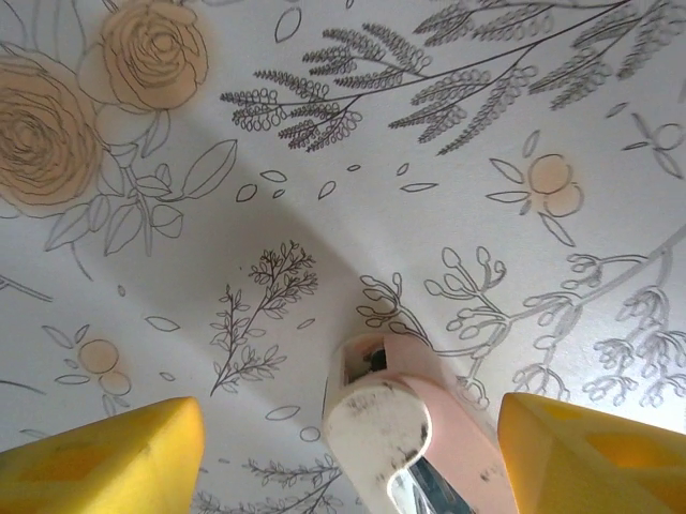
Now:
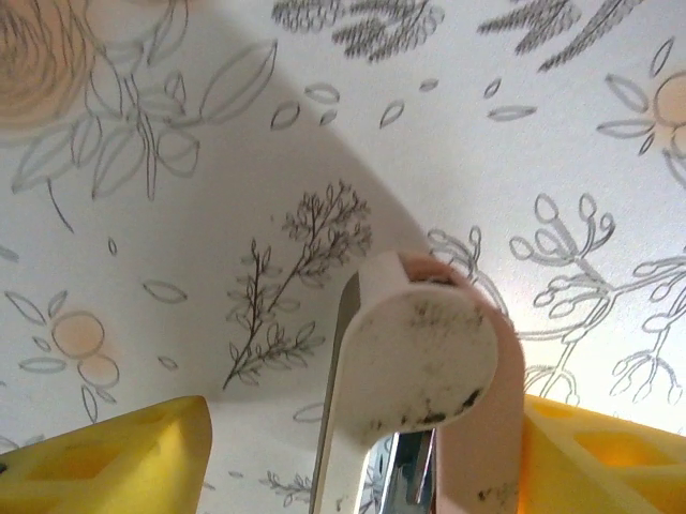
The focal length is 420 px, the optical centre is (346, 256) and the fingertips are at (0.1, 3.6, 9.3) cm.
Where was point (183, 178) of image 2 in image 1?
[172, 240]
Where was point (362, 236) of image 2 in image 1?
[310, 280]
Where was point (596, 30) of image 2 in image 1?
[479, 125]
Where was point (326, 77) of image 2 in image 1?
[275, 164]
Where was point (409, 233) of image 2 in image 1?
[347, 278]
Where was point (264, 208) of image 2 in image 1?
[234, 261]
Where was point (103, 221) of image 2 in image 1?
[113, 272]
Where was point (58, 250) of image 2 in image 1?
[81, 293]
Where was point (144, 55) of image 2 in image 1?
[138, 151]
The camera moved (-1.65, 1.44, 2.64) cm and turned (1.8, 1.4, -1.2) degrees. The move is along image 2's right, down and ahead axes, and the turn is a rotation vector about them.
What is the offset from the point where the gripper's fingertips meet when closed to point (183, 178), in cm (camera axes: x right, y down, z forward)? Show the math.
In image 1: (172, 240)
Lens distortion: small
Without the rotation = (172, 240) rotated by (-1.8, -1.4, 1.2) degrees = (160, 249)
Parallax in y = 249 − 178 = 71 px
Pixels from centre = 249 − 256 = -7 px
Depth = (focal length × move down − pixels from centre × move ahead) / parallax = (420 × 1.44 − (-7) × 2.64) / 71 = (604.8 − (-18.48)) / 71 = 623.28 / 71 = 8.8 cm
Right of the camera = (x − centre x) × depth / focal length = (183 − 346) × 8.8 / 420 = -3.4 cm
Down from the camera = (y − centre y) × depth / focal length = (178 − 256) × 8.8 / 420 = -1.6 cm
Offset = (right, down, depth) − fingertips = (-3.4, -1.6, 8.8) − (0.1, 3.6, 9.3) = (-3.5, -5.2, -0.5) cm
Would the fingertips close on that exact spot? no
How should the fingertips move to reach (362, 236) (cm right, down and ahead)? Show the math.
In image 1: (310, 280)
Lens distortion: small
Without the rotation = (310, 280) rotated by (-1.8, -1.4, 1.2) degrees = (299, 292)
Parallax in x = 299 − 362 = -63 px
Pixels from centre = 299 − 346 = -47 px
Depth = (focal length × move right − pixels from centre × move ahead) / parallax = (420 × (-1.65) − (-47) × 2.64) / (-63) = (-693 − (-124.08)) / (-63) = -568.92 / (-63) = 9.0 cm
Right of the camera = (x − centre x) × depth / focal length = (362 − 346) × 9.0 / 420 = 0.3 cm
Down from the camera = (y − centre y) × depth / focal length = (236 − 256) × 9.0 / 420 = -0.4 cm
Offset = (right, down, depth) − fingertips = (0.3, -0.4, 9.0) − (0.1, 3.6, 9.3) = (0.2, -4.0, -0.3) cm
Would the fingertips close on that exact spot? no
